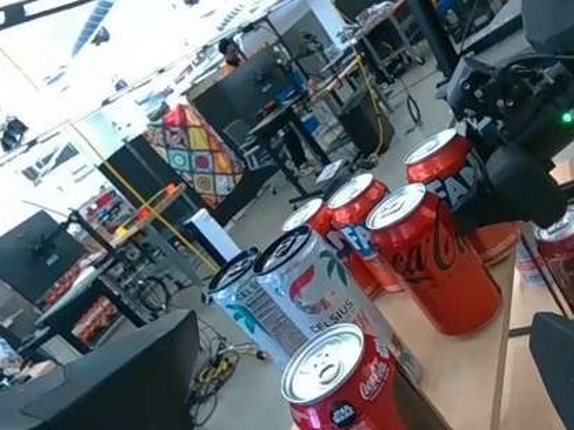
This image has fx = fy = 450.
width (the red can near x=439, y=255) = 2 inches
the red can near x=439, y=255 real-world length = 5 inches
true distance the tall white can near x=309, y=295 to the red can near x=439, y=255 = 4 inches
